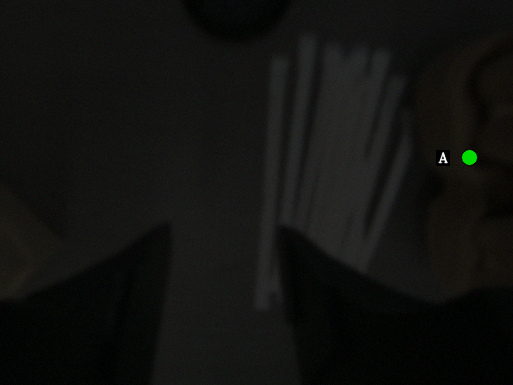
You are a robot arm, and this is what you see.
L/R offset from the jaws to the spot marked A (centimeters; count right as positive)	17
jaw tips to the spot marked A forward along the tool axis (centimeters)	9
